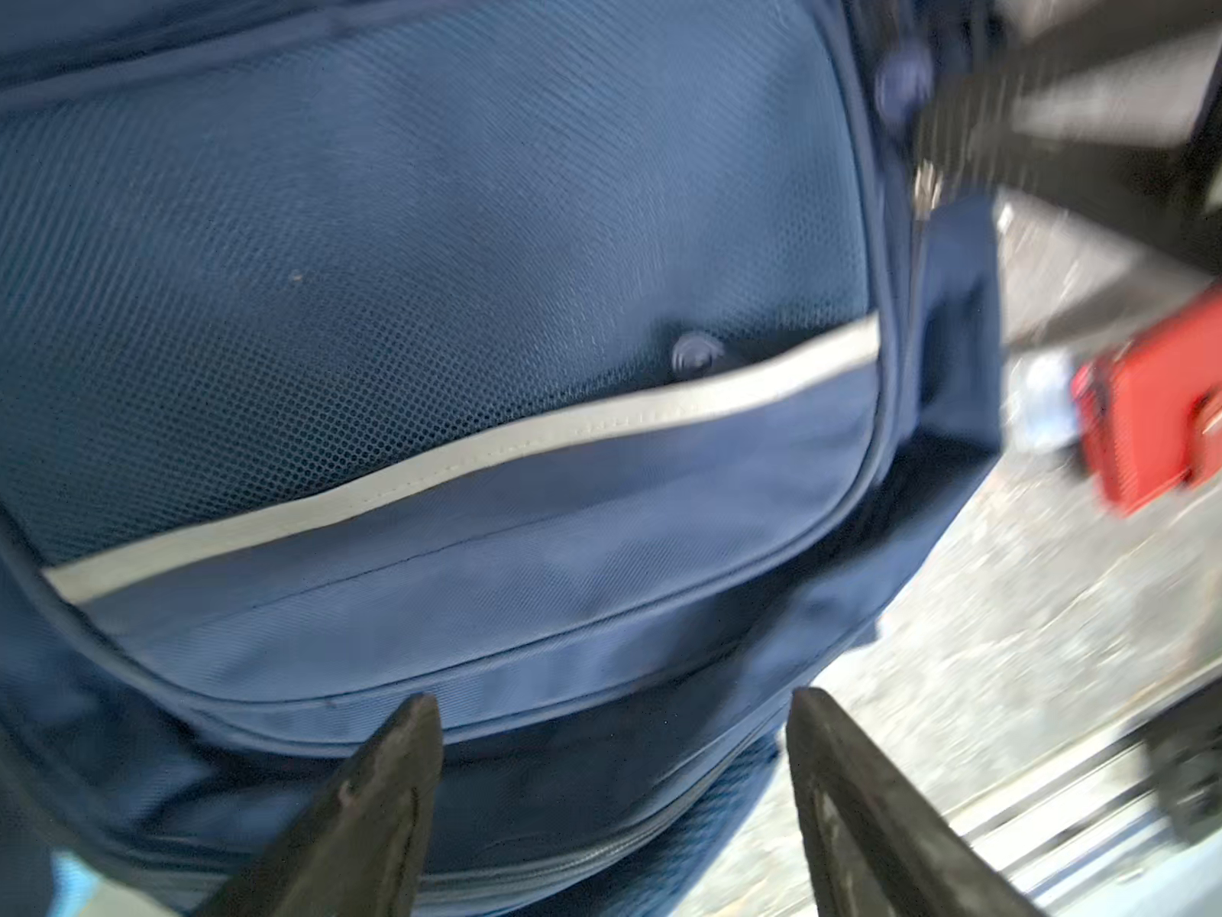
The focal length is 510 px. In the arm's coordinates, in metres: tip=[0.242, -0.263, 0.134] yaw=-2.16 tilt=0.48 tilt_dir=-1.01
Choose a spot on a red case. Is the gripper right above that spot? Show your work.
Red case: pixel (1175, 396)
Going straight down, the gripper lands at: (575, 617)
Error right in the picture ≈ 0.274 m
Error up in the picture ≈ 0.065 m
Picture right, in the arm's axes = (cos(yaw), sin(yaw)) = (cos(-2.16), sin(-2.16)) = (-0.556, -0.831)
Picture up, in the arm's axes = (-sin(yaw), cos(yaw)) = (0.831, -0.556)
Move = error right × picture right + error up × picture up = 0.274 × (-0.556, -0.831) + 0.065 × (0.831, -0.556) = (-0.098, -0.264) m
New position = tip + move = (0.242, -0.263) + (-0.098, -0.264) = (0.144, -0.527) m
Length of the move = √((-0.098)² + (-0.264)²) = 0.282 m
Lined up (within 0.02 m)? 0.282 ≥ 0.02, so no
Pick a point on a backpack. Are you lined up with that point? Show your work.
Backpack: pixel (442, 348)
Going straight down, the gripper lands at: (575, 617)
Error right in the picture ≈ -0.035 m
Error up in the picture ≈ 0.073 m
Picture right, in the arm's axes = (cos(yaw), sin(yaw)) = (cos(-2.16), sin(-2.16)) = (-0.556, -0.831)
Picture up, in the arm's axes = (-sin(yaw), cos(yaw)) = (0.831, -0.556)
Move = error right × picture right + error up × picture up = -0.035 × (-0.556, -0.831) + 0.073 × (0.831, -0.556) = (0.080, -0.012) m
New position = tip + move = (0.242, -0.263) + (0.080, -0.012) = (0.322, -0.275) m
Length of the move = √(0.080² + (-0.012)²) = 0.081 m
Lined up (within 0.02 m)? 0.081 ≥ 0.02, so no
